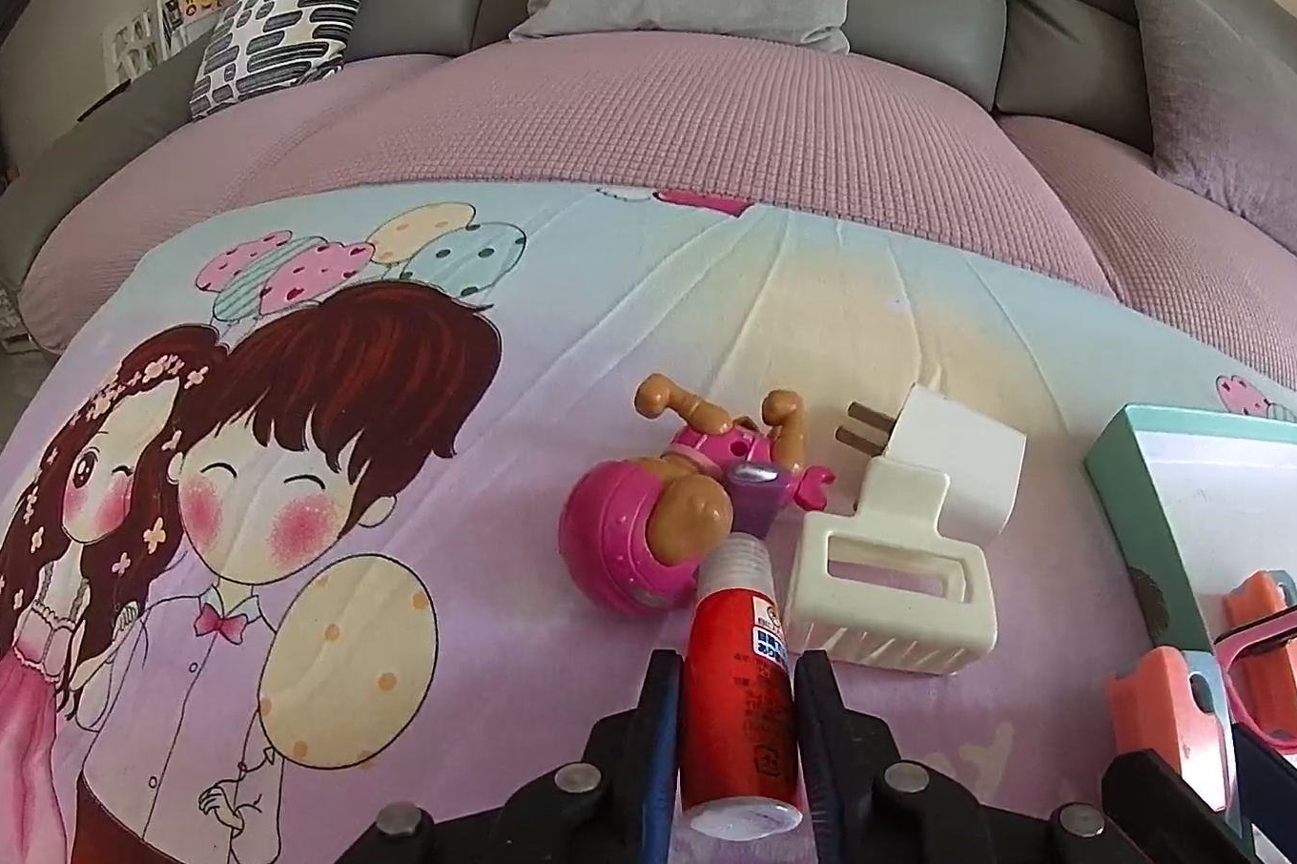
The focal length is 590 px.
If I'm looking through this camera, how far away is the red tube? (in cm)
Roughly 10.0 cm.

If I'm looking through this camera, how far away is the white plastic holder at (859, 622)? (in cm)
Roughly 12.9 cm.

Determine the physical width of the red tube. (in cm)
Roughly 2.1 cm.

